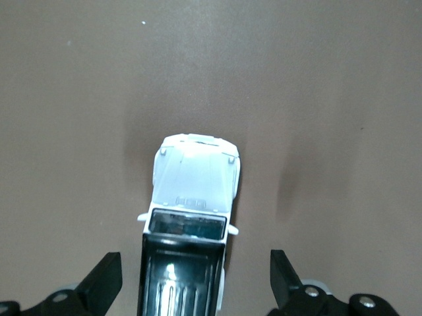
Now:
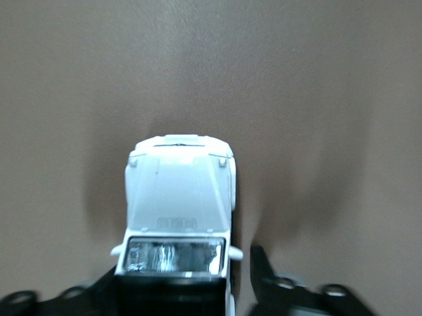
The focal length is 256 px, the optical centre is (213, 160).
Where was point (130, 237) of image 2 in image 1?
moved
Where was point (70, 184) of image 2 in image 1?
out of view
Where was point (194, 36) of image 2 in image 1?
out of view
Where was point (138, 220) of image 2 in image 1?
moved
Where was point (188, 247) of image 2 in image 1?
moved
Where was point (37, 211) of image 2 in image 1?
out of view
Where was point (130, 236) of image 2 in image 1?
moved
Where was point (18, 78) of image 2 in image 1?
out of view
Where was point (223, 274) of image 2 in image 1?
moved
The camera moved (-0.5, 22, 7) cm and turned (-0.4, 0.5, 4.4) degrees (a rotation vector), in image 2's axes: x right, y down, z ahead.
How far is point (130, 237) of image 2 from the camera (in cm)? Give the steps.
Match in image 1: it moved, so can't triangulate
Depth ≈ 11.1 cm
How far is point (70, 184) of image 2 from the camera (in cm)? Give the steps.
Match in image 1: out of view, so can't triangulate
Depth ≈ 14.4 cm
